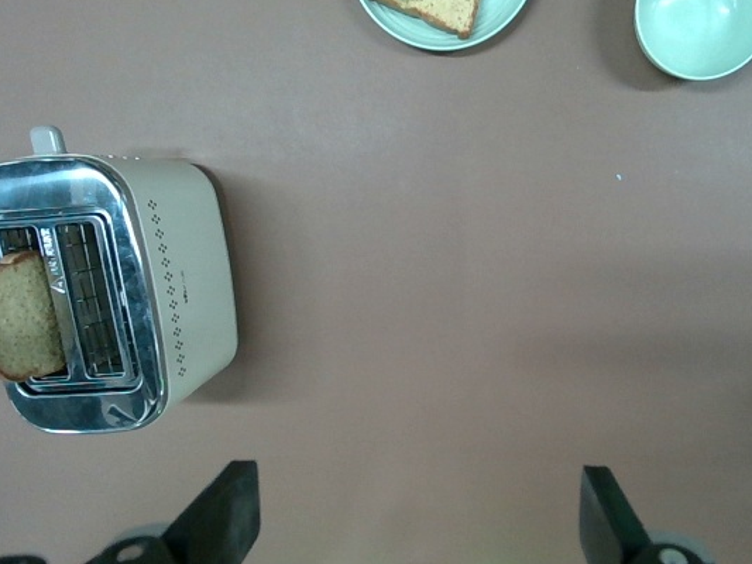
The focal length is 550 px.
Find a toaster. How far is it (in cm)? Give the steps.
Pixel: (126, 230)
Edges: (110, 157), (125, 430)
Apparent span = √((125 - 110)² + (430 - 157)²) = 273 px
Real span ≈ 24.8 cm
Distance = focal length × real span / apparent span = 550 × 24.8 / 273 = 50.0 cm
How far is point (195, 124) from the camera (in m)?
0.613
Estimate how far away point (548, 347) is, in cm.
64.7
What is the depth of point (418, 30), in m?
0.575
